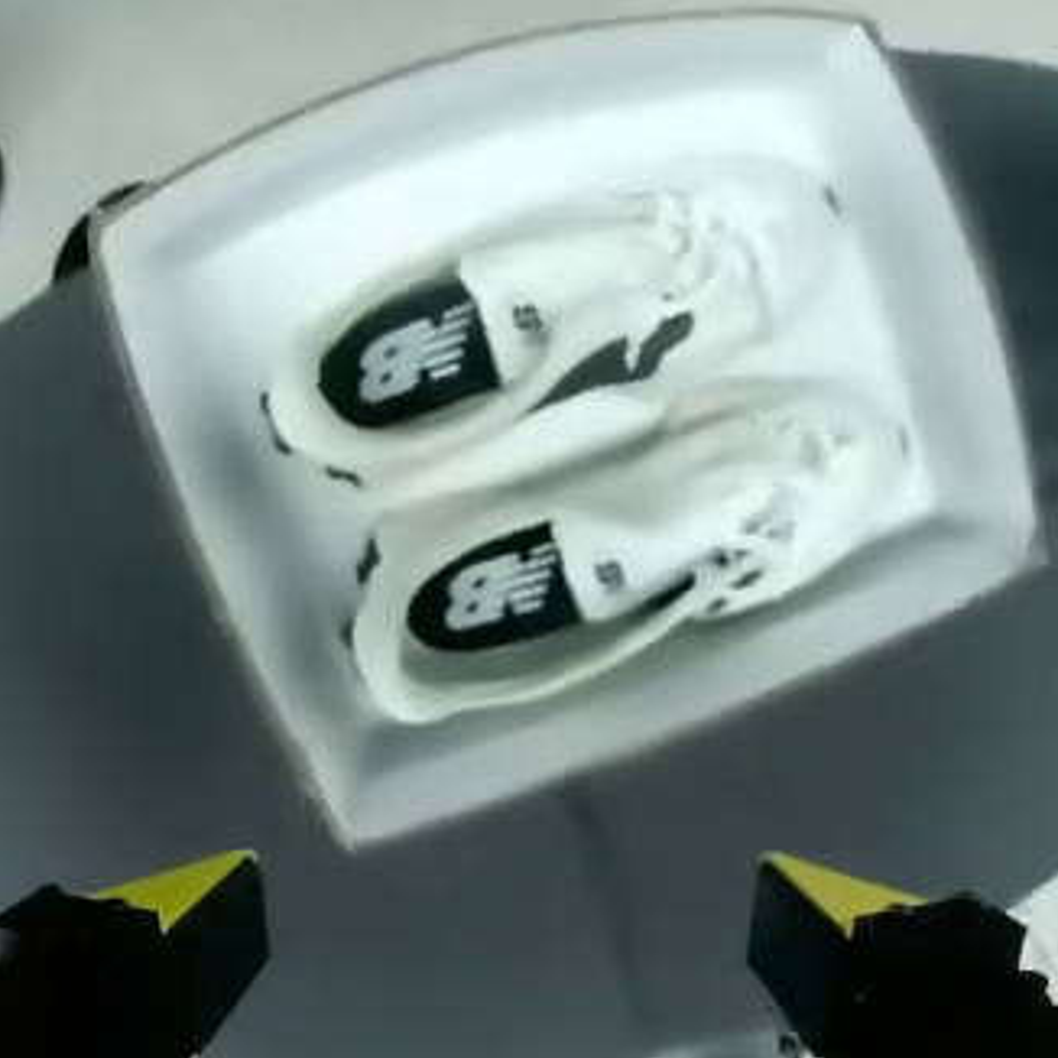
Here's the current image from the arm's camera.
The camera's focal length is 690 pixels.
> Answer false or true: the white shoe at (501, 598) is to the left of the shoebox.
false
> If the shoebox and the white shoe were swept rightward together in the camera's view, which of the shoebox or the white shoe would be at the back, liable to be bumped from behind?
the shoebox
